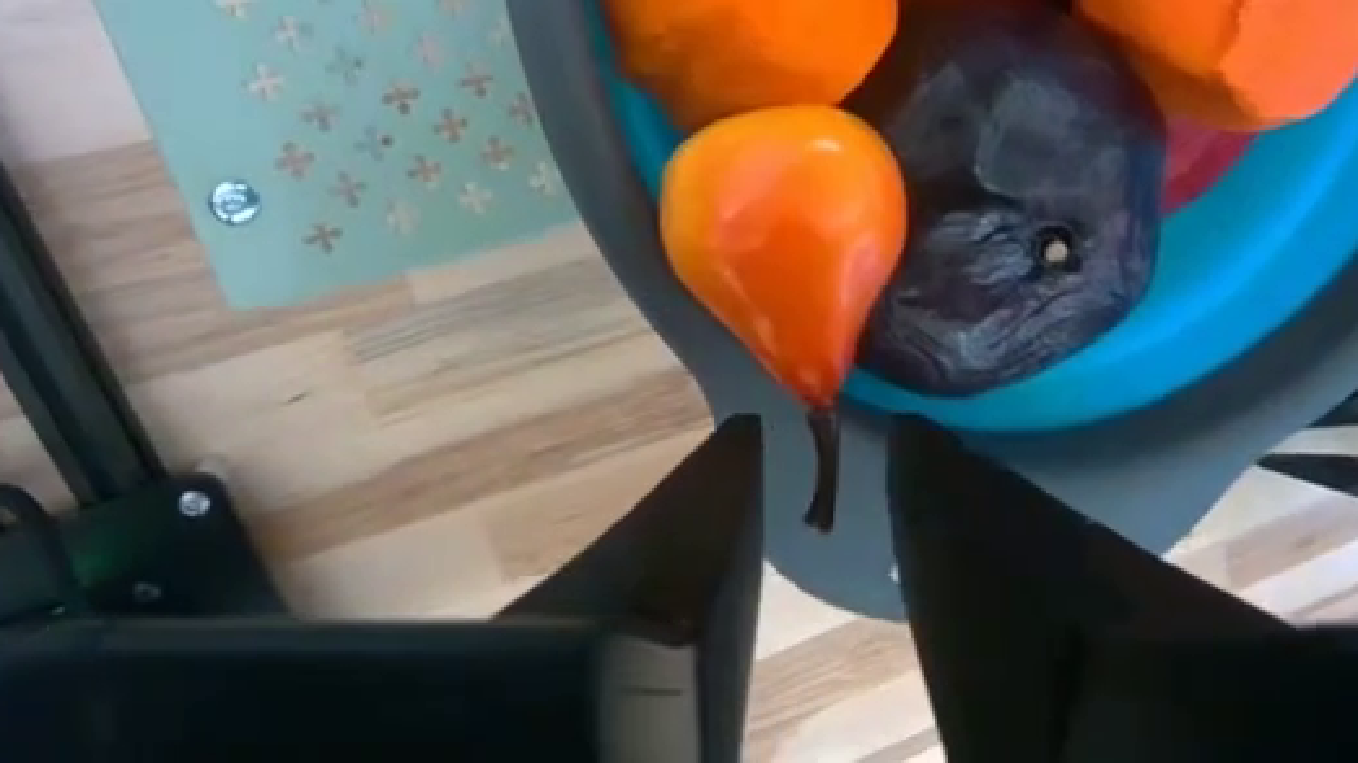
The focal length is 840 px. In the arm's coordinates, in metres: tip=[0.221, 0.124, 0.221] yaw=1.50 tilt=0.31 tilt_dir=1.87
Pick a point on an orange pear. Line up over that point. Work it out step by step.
Orange pear: pixel (782, 240)
Where the gripper would land: (790, 400)
Offset right in the picture ≈ -0.008 m
Offset up in the picture ≈ 0.028 m
Picture right, in the arm's axes = (cos(yaw), sin(yaw)) = (cos(1.50), sin(1.50)) = (0.071, 0.997)
Picture up, in the arm's axes = (-sin(yaw), cos(yaw)) = (-0.997, 0.071)
Move = offset right × picture right + offset up × picture up = -0.008 × (0.071, 0.997) + 0.028 × (-0.997, 0.071) = (-0.028, -0.006) m
Goal = tip + move = (0.221, 0.124) + (-0.028, -0.006) = (0.193, 0.118) m
Length of the move = √((-0.028)² + (-0.006)²) = 0.029 m
Lined up before moving (within 0.02 m)? 0.029 ≥ 0.02, so no
